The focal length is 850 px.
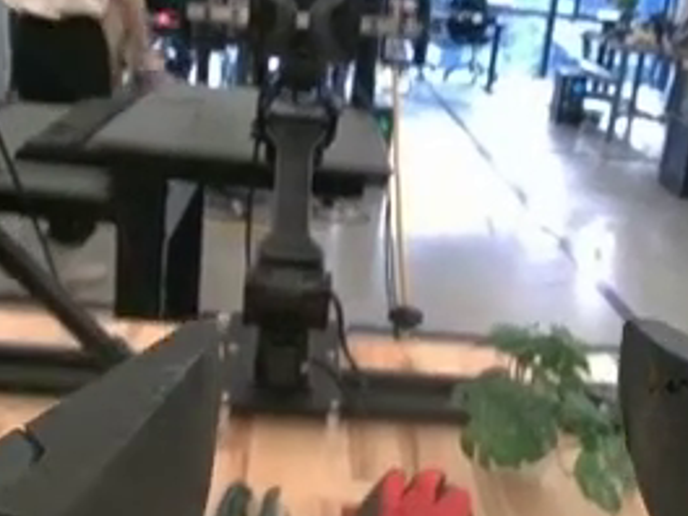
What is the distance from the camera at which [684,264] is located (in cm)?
406.3

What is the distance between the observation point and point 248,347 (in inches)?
36.09

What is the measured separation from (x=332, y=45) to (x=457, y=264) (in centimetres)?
329.0

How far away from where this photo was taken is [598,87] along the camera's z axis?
6.16 m

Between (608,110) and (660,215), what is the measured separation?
5.037 feet

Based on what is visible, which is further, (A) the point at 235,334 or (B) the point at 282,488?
(A) the point at 235,334

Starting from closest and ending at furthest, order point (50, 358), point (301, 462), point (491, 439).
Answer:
point (491, 439) → point (301, 462) → point (50, 358)

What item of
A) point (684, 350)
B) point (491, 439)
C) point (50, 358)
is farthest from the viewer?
point (50, 358)

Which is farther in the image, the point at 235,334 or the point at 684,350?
the point at 235,334

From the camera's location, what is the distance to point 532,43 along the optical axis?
601.6 cm

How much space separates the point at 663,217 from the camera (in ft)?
15.75

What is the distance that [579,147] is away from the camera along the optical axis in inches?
240.72

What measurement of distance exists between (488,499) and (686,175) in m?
4.96

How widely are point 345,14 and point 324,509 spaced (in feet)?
1.31

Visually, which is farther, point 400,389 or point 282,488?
point 400,389

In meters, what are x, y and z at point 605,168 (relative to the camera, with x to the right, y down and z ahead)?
(1.779, -0.616, 5.721)

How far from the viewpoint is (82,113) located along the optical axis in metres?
1.59

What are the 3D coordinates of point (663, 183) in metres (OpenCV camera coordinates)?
(2.072, -0.487, 5.465)

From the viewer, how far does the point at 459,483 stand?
768 millimetres

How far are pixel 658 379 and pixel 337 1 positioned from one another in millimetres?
519

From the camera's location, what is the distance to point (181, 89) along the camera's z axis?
1.63 metres

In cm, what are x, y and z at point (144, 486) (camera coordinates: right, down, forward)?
(-1.8, 2.0, 7.6)

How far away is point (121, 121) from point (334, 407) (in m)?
0.72
